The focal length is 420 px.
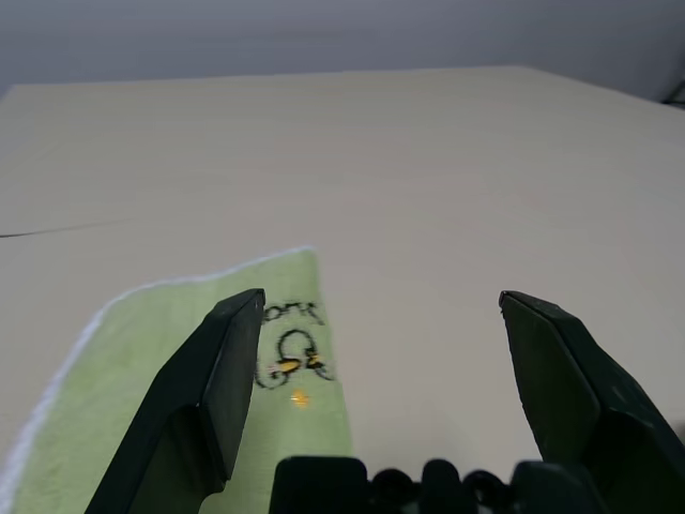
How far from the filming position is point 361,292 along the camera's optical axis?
30.9 centimetres

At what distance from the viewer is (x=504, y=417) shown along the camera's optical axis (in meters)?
0.223

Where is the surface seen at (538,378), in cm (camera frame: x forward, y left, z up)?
(9.5, -4.4, -2.7)

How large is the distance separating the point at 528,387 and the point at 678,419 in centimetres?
19.5

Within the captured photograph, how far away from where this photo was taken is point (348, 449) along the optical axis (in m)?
0.202

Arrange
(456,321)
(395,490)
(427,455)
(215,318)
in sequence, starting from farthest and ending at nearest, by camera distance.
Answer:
(456,321) > (427,455) > (215,318) > (395,490)

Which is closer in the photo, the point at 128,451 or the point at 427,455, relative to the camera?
the point at 128,451

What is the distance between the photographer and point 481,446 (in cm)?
21.0

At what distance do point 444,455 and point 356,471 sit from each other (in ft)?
0.540

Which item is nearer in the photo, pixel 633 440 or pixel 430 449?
pixel 633 440

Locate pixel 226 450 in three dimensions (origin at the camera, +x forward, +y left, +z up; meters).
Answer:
(0.083, 0.024, -0.038)

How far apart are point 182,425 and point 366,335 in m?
0.206

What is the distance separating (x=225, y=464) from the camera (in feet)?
0.269

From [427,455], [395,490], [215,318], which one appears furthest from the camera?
[427,455]

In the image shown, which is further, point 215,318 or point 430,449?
point 430,449

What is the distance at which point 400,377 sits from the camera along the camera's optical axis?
24.5 centimetres

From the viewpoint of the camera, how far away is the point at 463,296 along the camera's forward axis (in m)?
0.311

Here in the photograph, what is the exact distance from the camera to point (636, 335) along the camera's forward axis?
0.919 feet

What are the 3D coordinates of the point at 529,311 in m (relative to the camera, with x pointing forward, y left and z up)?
(0.101, -0.045, -0.012)

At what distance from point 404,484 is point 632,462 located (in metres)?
0.040

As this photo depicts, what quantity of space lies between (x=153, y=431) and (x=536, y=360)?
0.081 metres

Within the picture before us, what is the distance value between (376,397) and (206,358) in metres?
0.166

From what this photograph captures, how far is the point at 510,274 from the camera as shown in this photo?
0.336 metres
